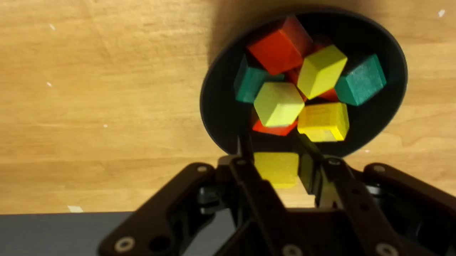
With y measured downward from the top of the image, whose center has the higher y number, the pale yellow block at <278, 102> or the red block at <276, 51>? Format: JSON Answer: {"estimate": "the pale yellow block"}
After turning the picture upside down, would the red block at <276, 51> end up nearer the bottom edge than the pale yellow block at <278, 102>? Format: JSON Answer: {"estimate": "yes"}
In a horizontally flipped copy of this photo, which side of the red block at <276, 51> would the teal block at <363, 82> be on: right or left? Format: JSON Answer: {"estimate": "left"}
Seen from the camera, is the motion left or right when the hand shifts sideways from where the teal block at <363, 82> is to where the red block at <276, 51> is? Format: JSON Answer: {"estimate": "left"}
